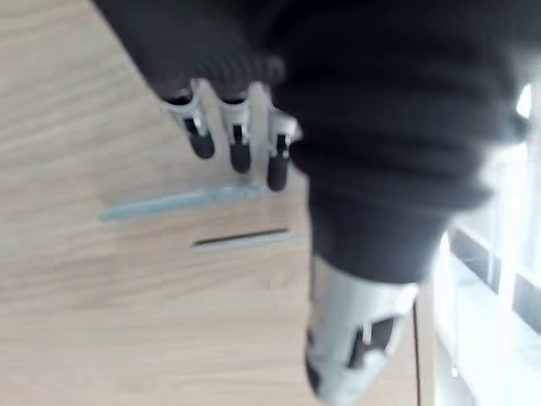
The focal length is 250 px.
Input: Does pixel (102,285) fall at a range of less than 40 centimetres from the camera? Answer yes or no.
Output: yes
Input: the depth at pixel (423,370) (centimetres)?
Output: 28.4 centimetres
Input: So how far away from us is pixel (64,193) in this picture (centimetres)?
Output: 25.5 centimetres
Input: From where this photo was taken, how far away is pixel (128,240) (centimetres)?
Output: 26.5 centimetres
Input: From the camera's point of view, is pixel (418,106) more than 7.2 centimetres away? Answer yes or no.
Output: no
